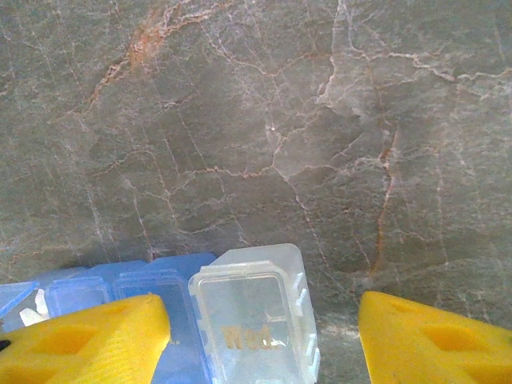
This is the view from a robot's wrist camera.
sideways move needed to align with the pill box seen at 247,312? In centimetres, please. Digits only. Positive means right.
-0.3
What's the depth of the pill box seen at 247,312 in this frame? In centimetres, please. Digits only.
7.9
